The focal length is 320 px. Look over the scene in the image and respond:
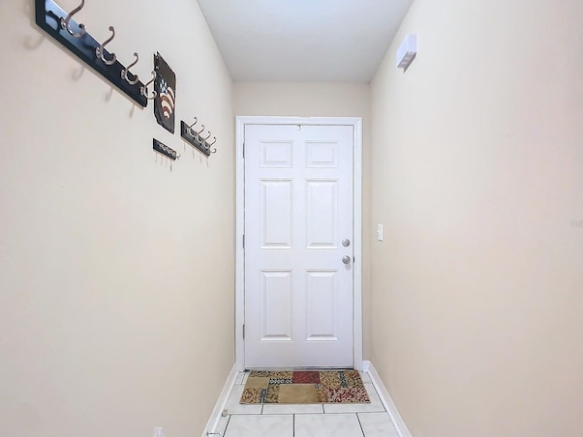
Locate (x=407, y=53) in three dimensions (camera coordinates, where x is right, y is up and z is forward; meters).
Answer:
(0.59, 0.84, 1.65)

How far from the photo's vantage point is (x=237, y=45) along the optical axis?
6.88 ft

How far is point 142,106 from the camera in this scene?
106 centimetres

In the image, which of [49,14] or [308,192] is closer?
[49,14]

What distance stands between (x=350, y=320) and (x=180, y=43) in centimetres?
222

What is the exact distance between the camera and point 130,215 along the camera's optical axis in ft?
3.17

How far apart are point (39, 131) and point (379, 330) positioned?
2.27 meters

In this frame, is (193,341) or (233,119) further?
(233,119)

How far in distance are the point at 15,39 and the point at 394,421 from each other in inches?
90.4

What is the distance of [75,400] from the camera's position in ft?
2.40

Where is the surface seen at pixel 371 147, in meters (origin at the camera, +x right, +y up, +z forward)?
(0.64, 0.57, 2.60)

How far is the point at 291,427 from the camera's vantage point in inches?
73.9

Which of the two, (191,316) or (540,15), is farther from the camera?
(191,316)

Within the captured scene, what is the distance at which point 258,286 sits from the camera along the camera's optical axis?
2.65 meters

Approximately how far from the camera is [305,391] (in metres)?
2.27

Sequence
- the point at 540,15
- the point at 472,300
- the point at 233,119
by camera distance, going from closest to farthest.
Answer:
the point at 540,15, the point at 472,300, the point at 233,119

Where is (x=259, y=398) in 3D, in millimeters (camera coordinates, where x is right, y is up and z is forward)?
(-218, -1227, 2189)

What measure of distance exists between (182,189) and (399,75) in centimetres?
139

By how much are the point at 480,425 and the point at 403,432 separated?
87 cm

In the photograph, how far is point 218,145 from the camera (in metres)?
2.14

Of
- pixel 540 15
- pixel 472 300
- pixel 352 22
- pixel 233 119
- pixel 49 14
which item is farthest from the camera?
pixel 233 119

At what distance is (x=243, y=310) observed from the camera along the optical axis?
2.63m

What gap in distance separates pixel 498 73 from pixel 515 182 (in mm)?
343
